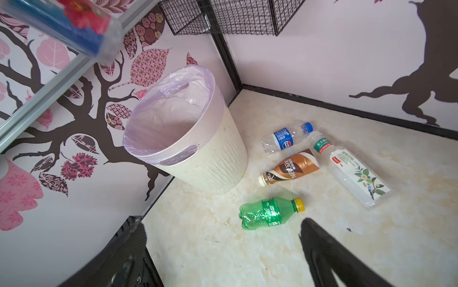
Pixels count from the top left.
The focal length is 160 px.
**Which side of the brown Nescafe bottle @ (299, 164) do I nudge, left or right, so it ends up closer to the middle of the image?**
right

**If the items were listed from top to bottom as they appear in the image, would the green bottle @ (269, 212) come after the brown Nescafe bottle @ (299, 164)?**
yes

**Measuring in pixels up from the bottom edge of the photo, is the brown Nescafe bottle @ (299, 164) at a greater height than the green bottle @ (269, 212)?**
yes

